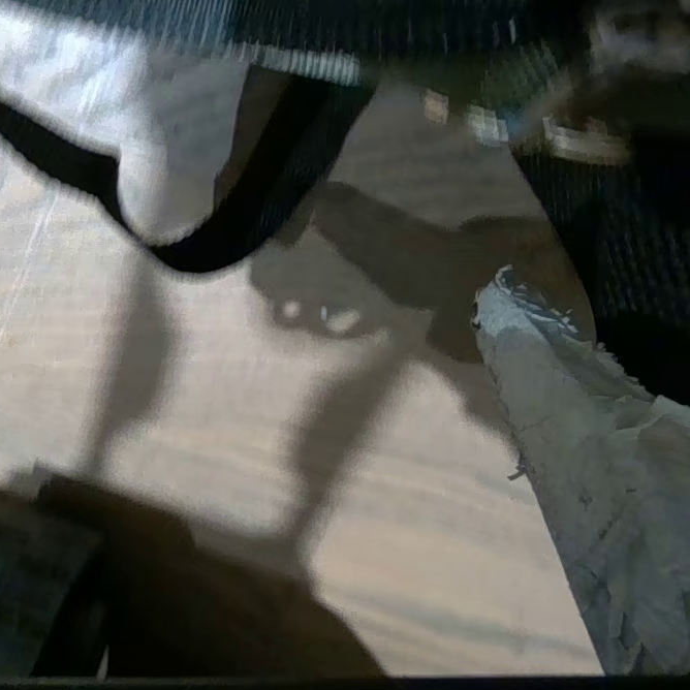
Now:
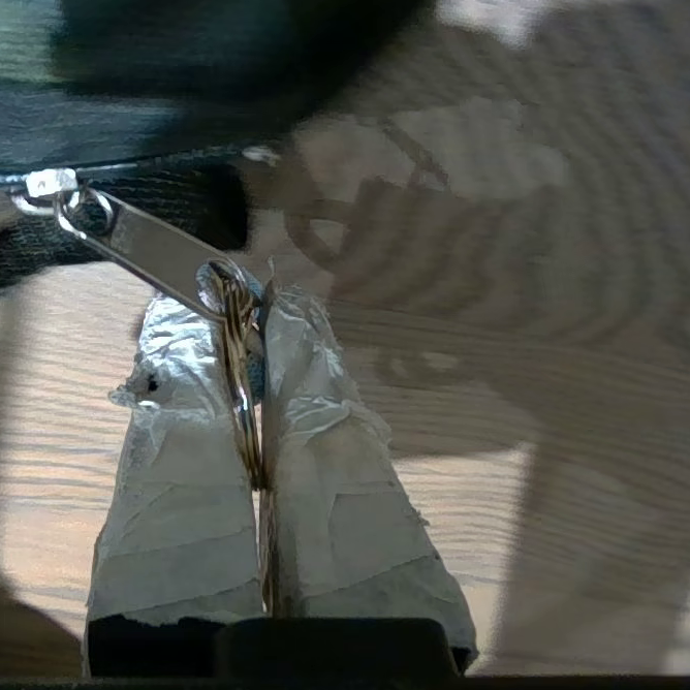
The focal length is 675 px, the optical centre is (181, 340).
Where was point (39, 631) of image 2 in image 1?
[325, 631]
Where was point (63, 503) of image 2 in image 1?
[404, 511]
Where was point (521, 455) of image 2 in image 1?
out of view
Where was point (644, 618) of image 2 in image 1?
out of view
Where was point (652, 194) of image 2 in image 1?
out of view
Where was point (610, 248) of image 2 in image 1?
out of view
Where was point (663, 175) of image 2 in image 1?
out of view
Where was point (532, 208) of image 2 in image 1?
out of view
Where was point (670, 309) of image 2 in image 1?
out of view
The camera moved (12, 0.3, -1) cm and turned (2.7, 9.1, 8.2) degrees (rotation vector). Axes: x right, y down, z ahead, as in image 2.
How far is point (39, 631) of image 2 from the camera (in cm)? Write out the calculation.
Match in image 1: (325, 631)
Lens distortion: small
Corrected for the turn = (325, 631) rotated by (-2.7, -9.1, -8.2) degrees = (260, 645)
Disparity in x = 260 - 39 = 221 px
Pixels from centre = 260 - 181 = 79 px
Depth = (focal length * move right - pixels from centre * move ahead) / disparity = (675 * 12 - 79 * (-1)) / 221 = (8100 - (-79)) / 221 = 8179 / 221 = 37.0 cm
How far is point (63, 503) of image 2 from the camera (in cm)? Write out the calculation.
Match in image 1: (404, 511)
Lens distortion: small
Corrected for the turn = (404, 511) rotated by (-2.7, -9.1, -8.2) degrees = (316, 512)
Disparity in x = 316 - 63 = 253 px
Pixels from centre = 316 - 181 = 135 px
Depth = (focal length * move right - pixels from centre * move ahead) / disparity = (675 * 12 - 135 * (-1)) / 253 = (8100 - (-135)) / 253 = 8235 / 253 = 32.5 cm
